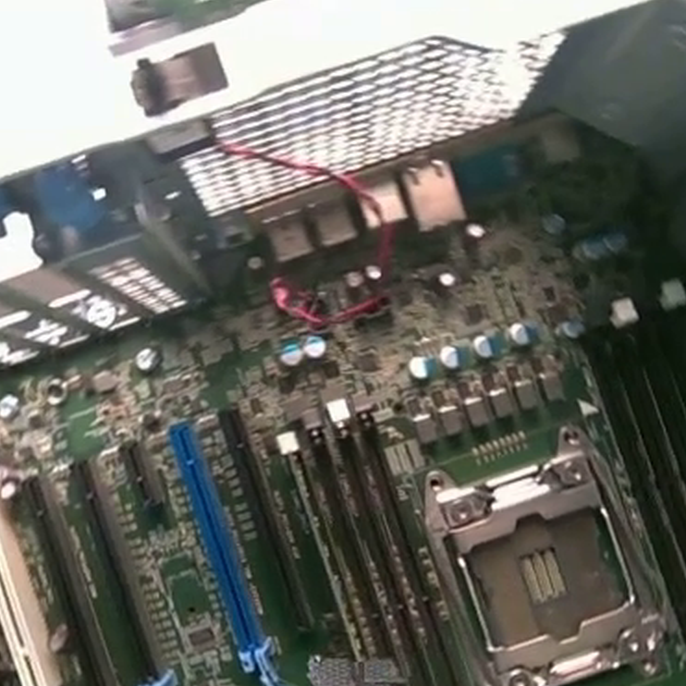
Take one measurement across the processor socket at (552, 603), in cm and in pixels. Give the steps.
Actual size ≈ 8.4 cm
Endpoints: (509, 473), (577, 679)
Size in the image = √((577 − 509)² + (679 − 473)²) = 217 px
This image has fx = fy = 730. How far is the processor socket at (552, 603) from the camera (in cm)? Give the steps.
Depth = focal length × actual size / size in the image = 730 × 8.4 / 217 = 28.3 cm
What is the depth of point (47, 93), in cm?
14.0
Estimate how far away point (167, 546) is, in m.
0.288
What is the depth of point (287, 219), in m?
0.275
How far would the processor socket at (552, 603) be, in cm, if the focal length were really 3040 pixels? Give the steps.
Depth = focal length × actual size / size in the image = 3040 × 8.4 / 217 = 117.7 cm
